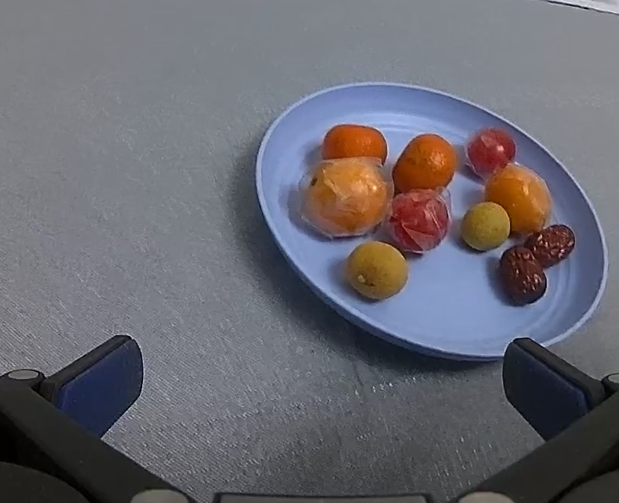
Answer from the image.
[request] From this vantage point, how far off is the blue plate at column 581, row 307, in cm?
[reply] 26.1 cm.
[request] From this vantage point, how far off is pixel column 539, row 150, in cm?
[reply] 33.4 cm.
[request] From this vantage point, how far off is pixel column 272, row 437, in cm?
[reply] 21.2 cm.
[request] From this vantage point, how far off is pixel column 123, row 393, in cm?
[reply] 13.1 cm.
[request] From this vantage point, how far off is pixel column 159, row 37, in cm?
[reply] 37.8 cm.
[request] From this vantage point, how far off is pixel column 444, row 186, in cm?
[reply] 29.9 cm.
